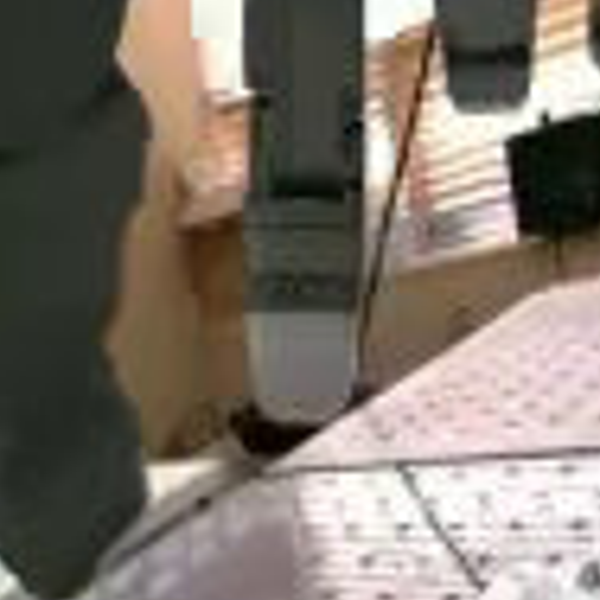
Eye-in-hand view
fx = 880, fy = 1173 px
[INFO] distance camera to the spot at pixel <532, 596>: 23 centimetres
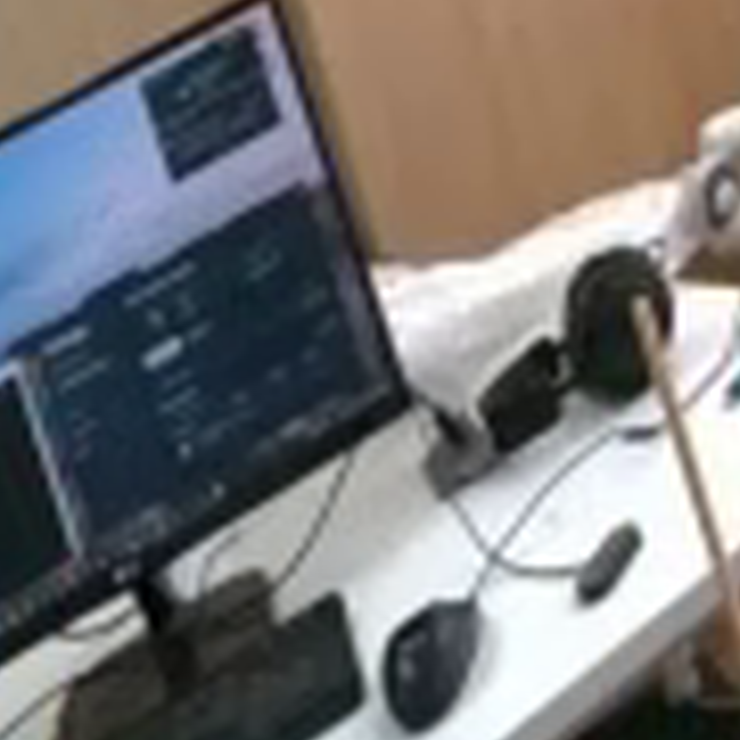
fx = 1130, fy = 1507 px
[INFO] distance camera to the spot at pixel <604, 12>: 280 centimetres
